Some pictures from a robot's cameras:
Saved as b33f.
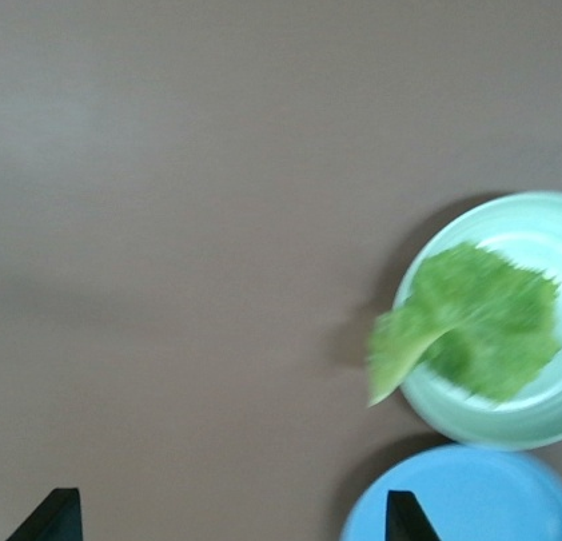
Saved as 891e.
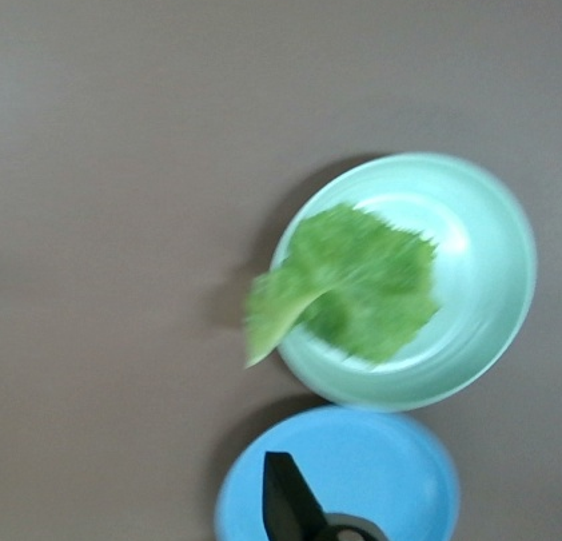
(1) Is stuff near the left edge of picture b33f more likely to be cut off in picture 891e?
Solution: Yes.
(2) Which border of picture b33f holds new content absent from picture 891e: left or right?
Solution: Left.
